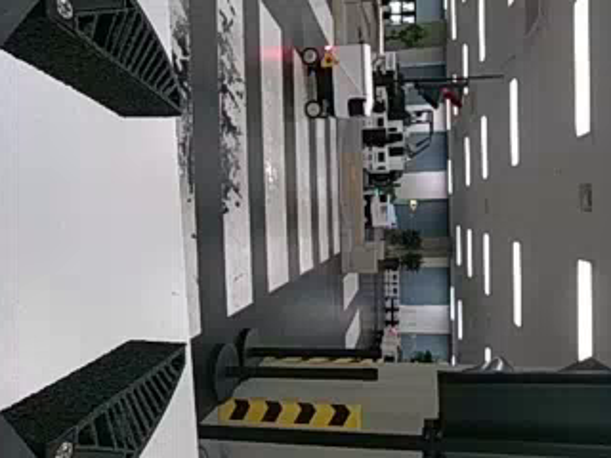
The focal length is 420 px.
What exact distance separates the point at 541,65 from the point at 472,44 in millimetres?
4835

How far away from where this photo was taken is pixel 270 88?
3373mm

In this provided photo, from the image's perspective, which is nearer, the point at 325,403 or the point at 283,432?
the point at 283,432

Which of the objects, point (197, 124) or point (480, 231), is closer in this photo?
point (197, 124)

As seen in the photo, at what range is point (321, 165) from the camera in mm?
5253

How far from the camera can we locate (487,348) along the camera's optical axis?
8.172 metres

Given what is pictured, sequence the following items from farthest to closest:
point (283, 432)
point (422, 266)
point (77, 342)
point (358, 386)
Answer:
point (422, 266)
point (358, 386)
point (283, 432)
point (77, 342)

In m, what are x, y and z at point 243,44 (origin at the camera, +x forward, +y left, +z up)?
(2.852, 0.417, 1.257)

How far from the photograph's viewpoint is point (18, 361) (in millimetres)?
364

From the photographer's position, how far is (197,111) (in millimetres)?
2230

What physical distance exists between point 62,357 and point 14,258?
106 millimetres

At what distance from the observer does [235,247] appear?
2.664 metres

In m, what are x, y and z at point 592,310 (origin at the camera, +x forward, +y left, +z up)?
(3.484, -2.563, -0.726)

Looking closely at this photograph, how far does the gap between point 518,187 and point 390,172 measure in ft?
14.847

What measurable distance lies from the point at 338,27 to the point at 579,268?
498.3cm

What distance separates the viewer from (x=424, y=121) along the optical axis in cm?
1165.7

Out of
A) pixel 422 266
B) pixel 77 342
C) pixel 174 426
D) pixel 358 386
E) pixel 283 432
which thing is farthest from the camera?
pixel 422 266

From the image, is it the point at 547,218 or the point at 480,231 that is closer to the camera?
the point at 547,218

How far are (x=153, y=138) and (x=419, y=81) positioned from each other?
20.979 ft

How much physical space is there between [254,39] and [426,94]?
3980 mm

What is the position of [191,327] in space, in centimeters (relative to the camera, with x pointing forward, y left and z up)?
(212.2, 56.2, -49.2)

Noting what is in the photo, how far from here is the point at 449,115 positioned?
11193mm

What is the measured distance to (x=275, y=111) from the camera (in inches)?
138.10
